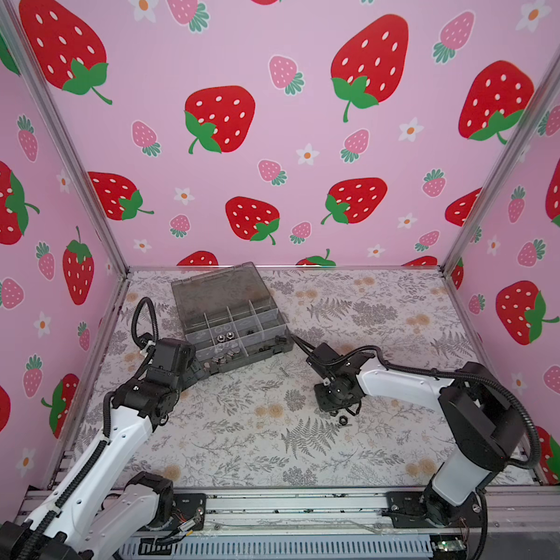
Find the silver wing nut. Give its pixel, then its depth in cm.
(220, 360), 98.2 cm
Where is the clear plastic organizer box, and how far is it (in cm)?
(233, 319), 102.2 cm
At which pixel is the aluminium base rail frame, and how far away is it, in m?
(233, 524), 0.744 m
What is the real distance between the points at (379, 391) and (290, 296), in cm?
58.2
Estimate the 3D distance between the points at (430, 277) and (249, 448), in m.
0.85
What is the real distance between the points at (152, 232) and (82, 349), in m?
0.43
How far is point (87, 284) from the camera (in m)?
1.05
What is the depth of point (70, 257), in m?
0.95
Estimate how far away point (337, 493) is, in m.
0.79
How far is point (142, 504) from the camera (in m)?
0.60
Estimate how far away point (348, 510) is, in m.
0.77
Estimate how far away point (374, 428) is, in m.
0.88
